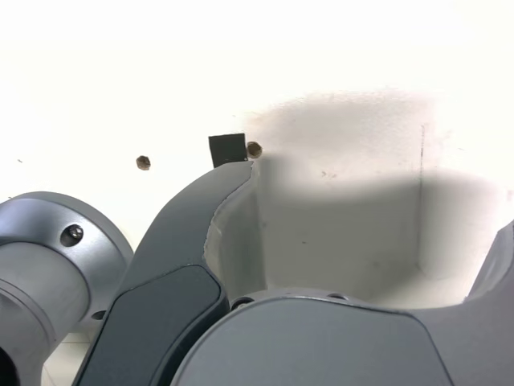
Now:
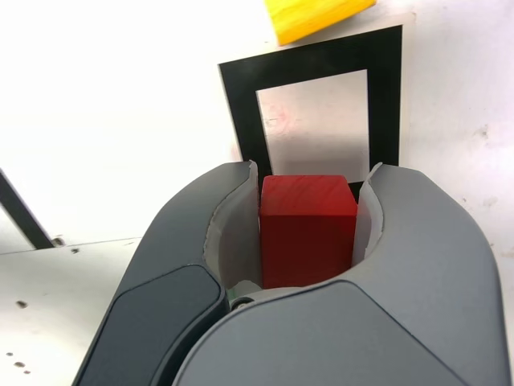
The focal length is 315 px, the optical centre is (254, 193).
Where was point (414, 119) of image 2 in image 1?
out of view
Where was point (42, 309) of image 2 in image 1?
out of view
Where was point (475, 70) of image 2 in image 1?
out of view
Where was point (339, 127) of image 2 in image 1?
out of view
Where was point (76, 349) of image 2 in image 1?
out of view
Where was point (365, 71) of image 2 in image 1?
out of view
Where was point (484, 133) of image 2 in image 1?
out of view
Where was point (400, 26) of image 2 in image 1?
out of view
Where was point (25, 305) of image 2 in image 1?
out of view
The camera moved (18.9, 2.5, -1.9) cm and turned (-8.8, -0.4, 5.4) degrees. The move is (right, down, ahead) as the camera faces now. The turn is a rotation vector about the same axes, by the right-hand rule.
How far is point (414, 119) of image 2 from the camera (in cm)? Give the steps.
Match in image 1: out of view, so can't triangulate
Depth ≈ 18.3 cm
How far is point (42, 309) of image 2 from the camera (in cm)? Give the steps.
Match in image 1: out of view, so can't triangulate
Depth ≈ 30.2 cm
